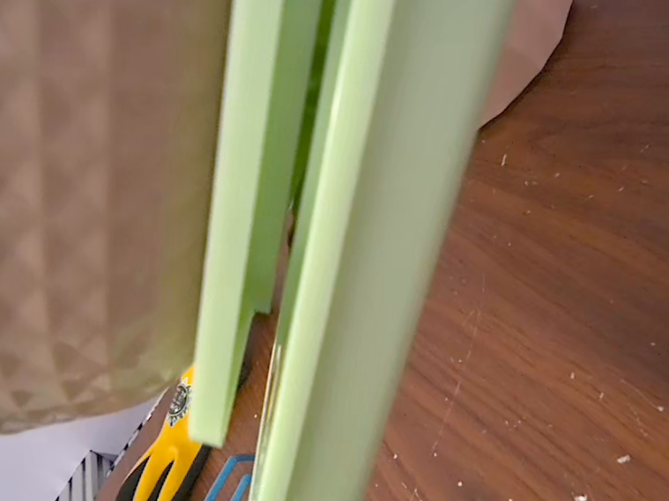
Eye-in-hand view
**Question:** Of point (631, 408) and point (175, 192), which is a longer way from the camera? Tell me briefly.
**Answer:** That would be point (631, 408).

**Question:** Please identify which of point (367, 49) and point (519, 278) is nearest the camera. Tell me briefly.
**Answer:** point (367, 49)

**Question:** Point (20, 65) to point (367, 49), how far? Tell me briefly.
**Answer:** Roughly 41 millimetres.

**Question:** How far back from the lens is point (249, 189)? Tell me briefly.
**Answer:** It's roughly 83 millimetres from the lens.

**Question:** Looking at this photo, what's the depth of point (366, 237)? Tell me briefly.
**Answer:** I'd say 79 millimetres.

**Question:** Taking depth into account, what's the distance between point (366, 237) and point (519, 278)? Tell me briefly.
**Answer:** Around 278 millimetres.

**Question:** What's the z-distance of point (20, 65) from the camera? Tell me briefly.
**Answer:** I'd estimate 71 millimetres.

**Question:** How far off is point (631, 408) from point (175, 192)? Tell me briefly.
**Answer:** Roughly 235 millimetres.

